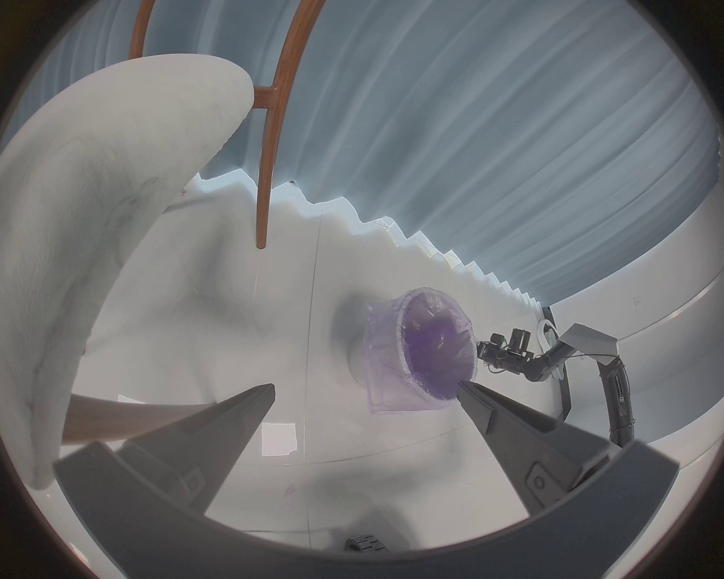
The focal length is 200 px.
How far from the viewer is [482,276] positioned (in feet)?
3.626

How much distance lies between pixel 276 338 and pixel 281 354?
1.58 inches

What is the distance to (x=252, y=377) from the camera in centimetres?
37.4

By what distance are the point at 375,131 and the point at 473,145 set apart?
31.1cm

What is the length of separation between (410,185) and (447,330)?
52.1 centimetres

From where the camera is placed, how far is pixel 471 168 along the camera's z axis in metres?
0.518

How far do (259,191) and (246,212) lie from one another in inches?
9.30

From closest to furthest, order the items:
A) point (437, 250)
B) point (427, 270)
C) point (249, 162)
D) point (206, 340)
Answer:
point (206, 340) → point (249, 162) → point (427, 270) → point (437, 250)

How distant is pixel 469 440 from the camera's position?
22.24 inches

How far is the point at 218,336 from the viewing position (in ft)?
1.216

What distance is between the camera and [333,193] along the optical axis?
2.075 feet

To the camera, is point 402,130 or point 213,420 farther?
point 402,130

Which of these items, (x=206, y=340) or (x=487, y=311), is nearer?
(x=206, y=340)

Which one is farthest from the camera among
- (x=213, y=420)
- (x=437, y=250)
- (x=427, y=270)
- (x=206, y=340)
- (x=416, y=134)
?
(x=437, y=250)

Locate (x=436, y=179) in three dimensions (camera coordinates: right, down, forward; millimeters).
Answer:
(262, -393, 610)

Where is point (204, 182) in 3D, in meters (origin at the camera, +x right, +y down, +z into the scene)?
(-0.509, -0.352, 0.479)

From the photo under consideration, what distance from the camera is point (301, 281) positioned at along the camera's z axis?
1.734ft

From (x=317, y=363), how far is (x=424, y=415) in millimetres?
372

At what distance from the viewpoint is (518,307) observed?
1.258 meters

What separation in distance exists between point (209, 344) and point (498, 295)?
1.456 meters

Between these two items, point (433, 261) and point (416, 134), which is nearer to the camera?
point (416, 134)

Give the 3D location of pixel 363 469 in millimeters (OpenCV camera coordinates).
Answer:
(4, 447, 383)

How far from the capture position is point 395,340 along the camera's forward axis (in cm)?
30.5
